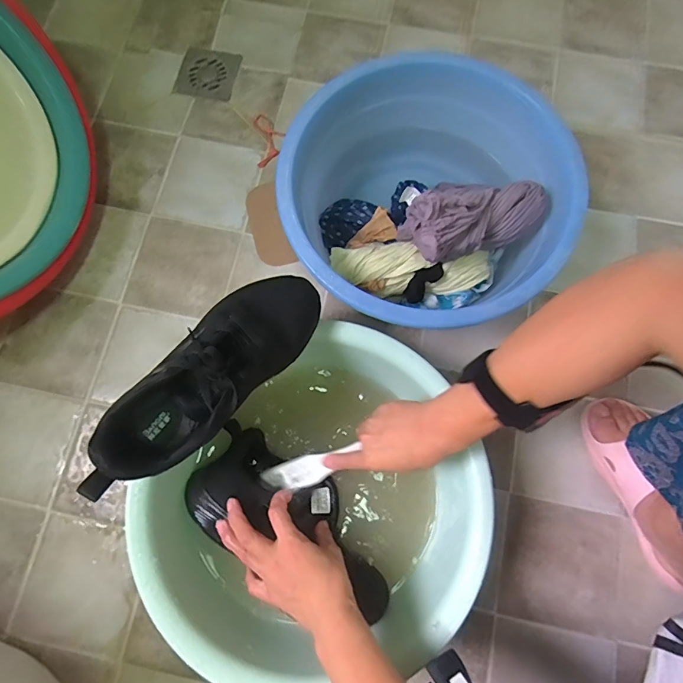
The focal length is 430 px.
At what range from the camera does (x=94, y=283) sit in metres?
0.669

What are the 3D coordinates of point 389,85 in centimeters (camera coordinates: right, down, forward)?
(6.3, -33.8, 57.4)

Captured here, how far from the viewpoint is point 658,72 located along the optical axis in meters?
0.759

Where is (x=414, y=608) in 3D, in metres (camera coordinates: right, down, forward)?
(0.079, 0.289, 0.469)

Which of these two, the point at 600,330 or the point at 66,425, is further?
the point at 66,425

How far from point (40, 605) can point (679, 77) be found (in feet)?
4.232

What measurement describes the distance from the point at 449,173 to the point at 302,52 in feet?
1.171

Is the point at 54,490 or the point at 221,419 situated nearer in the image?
the point at 221,419

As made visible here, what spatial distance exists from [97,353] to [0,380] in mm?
141

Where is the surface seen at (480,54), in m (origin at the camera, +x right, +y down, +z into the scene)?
(0.249, -0.515, 0.781)

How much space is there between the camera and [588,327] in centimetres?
28.9

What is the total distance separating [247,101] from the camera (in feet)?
2.466

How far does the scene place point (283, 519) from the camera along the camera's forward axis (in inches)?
18.62

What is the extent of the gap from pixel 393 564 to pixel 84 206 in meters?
0.643

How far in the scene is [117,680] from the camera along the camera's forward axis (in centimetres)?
54.7

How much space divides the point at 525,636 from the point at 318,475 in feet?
1.103

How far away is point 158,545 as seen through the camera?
0.475 metres

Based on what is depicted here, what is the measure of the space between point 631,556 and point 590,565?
0.058 metres

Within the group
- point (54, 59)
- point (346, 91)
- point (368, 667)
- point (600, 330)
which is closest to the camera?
point (600, 330)

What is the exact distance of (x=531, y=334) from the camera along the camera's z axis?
0.331m

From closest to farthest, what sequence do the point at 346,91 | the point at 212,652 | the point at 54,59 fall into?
the point at 212,652 → the point at 346,91 → the point at 54,59

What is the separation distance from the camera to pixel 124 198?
70.6 cm

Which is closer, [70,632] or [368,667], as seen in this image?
[368,667]
